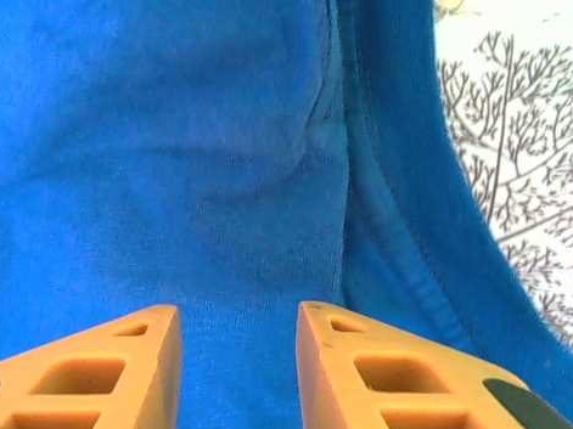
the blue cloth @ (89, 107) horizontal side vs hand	Left
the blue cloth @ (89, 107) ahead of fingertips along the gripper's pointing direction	0.034 metres
